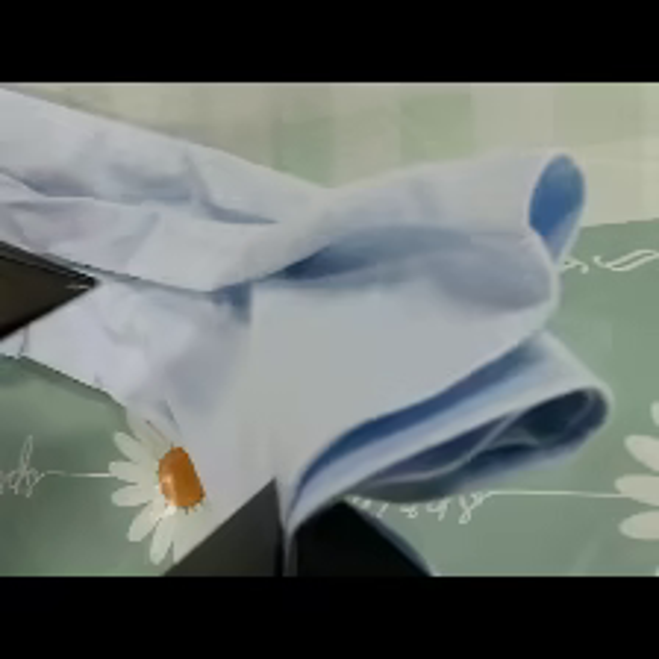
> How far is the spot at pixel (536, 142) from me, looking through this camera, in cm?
I'd say 35.4 cm.
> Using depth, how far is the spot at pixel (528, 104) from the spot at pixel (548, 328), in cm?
About 11.8 cm.
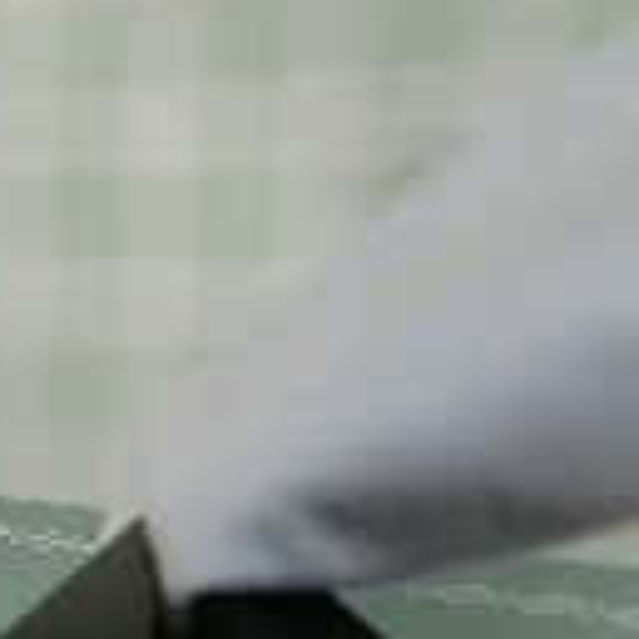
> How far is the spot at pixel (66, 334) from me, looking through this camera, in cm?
I'd say 54.5 cm.
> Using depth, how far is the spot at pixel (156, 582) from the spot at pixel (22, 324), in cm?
About 41.4 cm.
